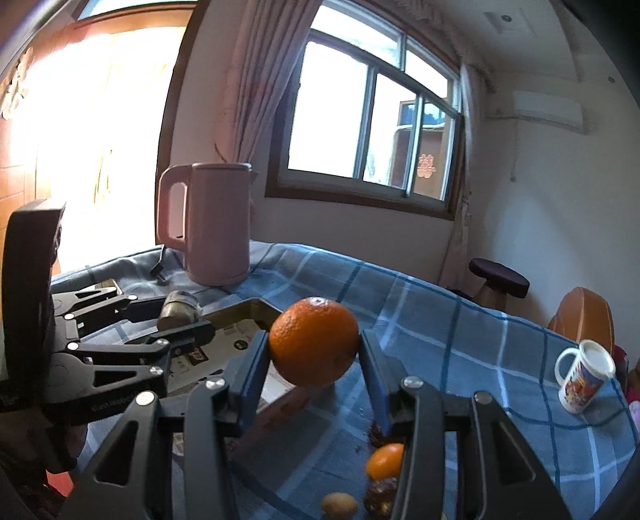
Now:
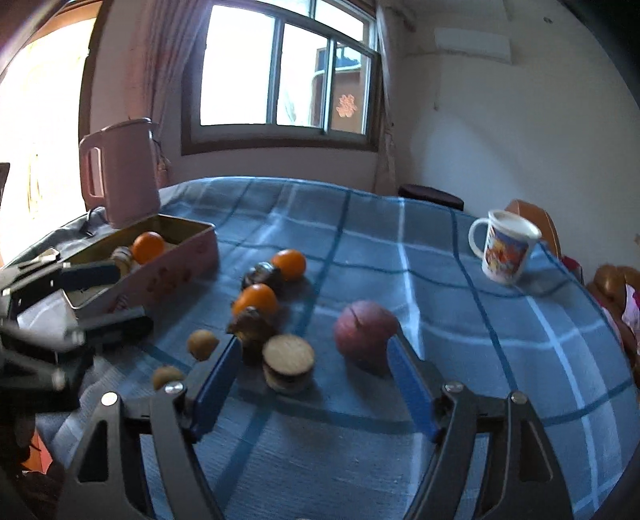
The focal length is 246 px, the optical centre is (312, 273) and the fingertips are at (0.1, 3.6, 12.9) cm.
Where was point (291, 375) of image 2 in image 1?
out of view
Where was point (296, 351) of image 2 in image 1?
out of view
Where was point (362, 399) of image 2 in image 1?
out of view
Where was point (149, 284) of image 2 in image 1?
[267, 421]
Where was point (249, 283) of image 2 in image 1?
[383, 436]
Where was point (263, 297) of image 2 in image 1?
[400, 460]
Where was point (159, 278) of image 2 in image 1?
[280, 413]
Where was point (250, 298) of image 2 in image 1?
[390, 462]
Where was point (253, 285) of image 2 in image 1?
[390, 444]
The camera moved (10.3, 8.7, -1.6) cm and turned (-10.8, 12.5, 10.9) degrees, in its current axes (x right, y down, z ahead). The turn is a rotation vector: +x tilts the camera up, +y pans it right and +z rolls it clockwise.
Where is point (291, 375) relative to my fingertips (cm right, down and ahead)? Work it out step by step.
Same point in image 1: out of view, so can't triangulate
Estimated depth ≈ 14.0 cm
Right of the camera ≈ -1.3 cm
Down from the camera ≈ 6.2 cm
From the fingertips = (right, down, depth) - fingertips = (-1.3, 6.2, 14.0) - (0.1, 3.6, 12.9) = (-1.4, 2.6, 1.1) cm
Would the fingertips close on that exact spot? no
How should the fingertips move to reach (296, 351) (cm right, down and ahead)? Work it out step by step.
Same point in image 1: out of view, so can't triangulate
Estimated depth ≈ 15.3 cm
Right of the camera ≈ -1.1 cm
Down from the camera ≈ 5.0 cm
From the fingertips = (right, down, depth) - fingertips = (-1.1, 5.0, 15.3) - (0.1, 3.6, 12.9) = (-1.2, 1.4, 2.4) cm
Would the fingertips close on that exact spot? no
